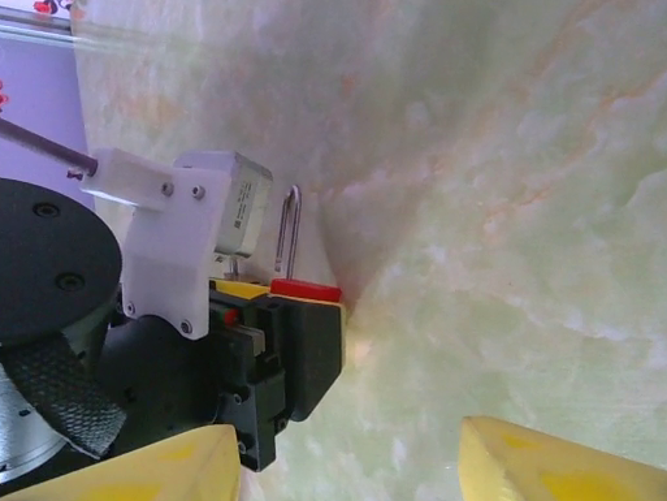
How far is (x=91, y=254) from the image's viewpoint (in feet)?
0.487

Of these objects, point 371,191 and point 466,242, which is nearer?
point 466,242

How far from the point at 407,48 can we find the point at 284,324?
143 mm

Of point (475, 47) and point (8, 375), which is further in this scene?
point (475, 47)

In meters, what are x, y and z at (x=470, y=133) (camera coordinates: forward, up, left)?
(0.218, 0.051, -0.059)

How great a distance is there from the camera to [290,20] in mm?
314

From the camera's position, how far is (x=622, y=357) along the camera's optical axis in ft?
0.579

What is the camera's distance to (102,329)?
14.4cm

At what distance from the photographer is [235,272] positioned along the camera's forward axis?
39.1 centimetres

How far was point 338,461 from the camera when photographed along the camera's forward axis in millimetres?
312

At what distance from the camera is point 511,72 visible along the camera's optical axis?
0.200 meters

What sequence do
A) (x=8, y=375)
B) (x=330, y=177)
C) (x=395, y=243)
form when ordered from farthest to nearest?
1. (x=330, y=177)
2. (x=395, y=243)
3. (x=8, y=375)

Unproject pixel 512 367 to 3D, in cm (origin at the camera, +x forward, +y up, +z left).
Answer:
(21.2, -4.9, -7.5)

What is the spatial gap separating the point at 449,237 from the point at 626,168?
80 millimetres

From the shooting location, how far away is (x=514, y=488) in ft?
0.213

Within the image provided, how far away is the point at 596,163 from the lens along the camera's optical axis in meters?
0.178

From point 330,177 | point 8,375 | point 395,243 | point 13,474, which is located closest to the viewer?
point 8,375

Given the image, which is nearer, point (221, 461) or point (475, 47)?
point (221, 461)

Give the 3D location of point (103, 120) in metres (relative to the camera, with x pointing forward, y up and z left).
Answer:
(0.644, 0.166, 0.294)

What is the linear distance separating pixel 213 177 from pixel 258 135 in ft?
0.531

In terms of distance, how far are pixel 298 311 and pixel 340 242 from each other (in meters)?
0.078

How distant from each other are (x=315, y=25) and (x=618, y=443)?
0.257 m

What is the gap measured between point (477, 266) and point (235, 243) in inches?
4.11
